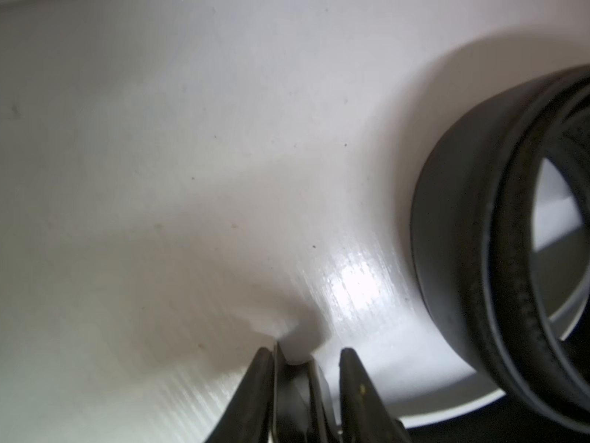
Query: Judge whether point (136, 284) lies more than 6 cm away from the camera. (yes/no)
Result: yes
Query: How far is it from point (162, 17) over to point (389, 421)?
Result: 12.8 cm
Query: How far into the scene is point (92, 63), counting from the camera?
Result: 8.1 cm
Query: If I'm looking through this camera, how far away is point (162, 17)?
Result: 8.1 cm
